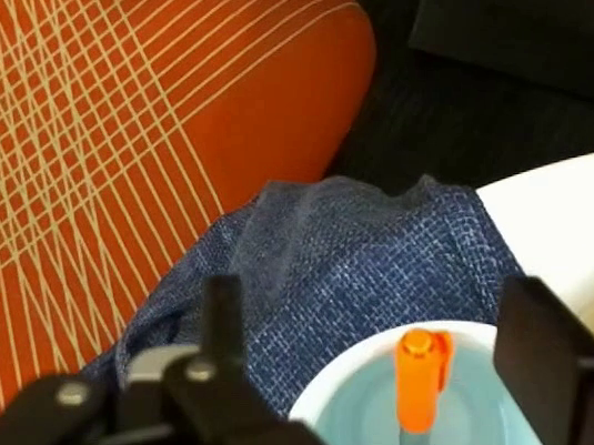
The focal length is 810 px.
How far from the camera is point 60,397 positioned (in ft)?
0.36

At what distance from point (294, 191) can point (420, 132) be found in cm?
58.3

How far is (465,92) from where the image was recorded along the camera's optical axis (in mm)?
1049

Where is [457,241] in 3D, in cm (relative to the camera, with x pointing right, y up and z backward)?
(6.5, -0.8, -33.9)

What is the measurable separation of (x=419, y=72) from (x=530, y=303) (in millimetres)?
925

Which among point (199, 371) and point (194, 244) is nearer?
point (199, 371)

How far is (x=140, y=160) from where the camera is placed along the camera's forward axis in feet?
2.05

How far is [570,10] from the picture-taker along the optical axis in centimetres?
105.4

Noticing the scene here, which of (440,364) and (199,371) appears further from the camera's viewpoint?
(440,364)

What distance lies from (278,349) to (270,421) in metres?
0.24

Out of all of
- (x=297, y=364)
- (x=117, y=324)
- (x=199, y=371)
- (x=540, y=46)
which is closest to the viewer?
(x=199, y=371)

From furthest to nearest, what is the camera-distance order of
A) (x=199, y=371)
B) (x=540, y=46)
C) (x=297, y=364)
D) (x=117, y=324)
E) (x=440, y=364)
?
1. (x=540, y=46)
2. (x=117, y=324)
3. (x=297, y=364)
4. (x=440, y=364)
5. (x=199, y=371)

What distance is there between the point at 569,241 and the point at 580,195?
0.02m

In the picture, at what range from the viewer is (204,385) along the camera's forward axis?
0.12m

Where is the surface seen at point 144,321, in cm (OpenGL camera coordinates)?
(-10.9, -7.1, -57.2)

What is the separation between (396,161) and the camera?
104.6 centimetres

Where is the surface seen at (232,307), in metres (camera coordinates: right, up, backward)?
(-0.012, -0.016, -0.148)

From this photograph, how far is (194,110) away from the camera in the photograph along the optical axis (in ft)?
2.06

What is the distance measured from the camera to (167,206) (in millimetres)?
620

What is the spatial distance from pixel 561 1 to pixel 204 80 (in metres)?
0.60

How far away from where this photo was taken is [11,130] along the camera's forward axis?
24.73 inches

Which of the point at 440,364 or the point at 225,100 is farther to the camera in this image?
the point at 225,100

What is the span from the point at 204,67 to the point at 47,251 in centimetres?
18.9
